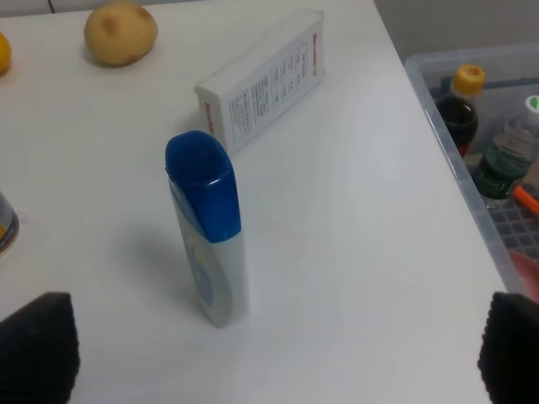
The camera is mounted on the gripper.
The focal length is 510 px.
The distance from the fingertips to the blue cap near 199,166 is 0.165 m.
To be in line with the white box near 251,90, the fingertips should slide 0.009 m to the left.
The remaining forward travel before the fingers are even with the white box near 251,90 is 0.370 m.
